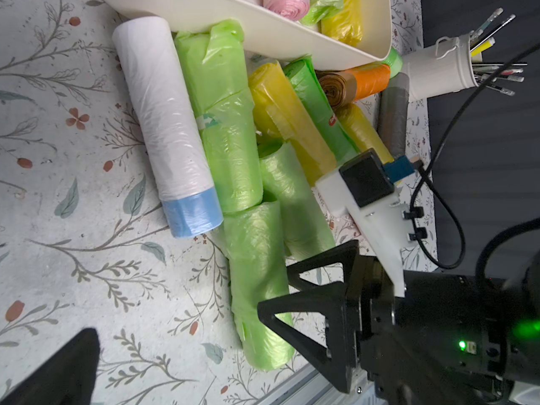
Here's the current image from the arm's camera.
If you pull the white roll near (143,39) toward the centre of the photo, on which side of it are you, left or right?
right
Which side of the frame, left or right, is free of the white roll near (143,39)?
right
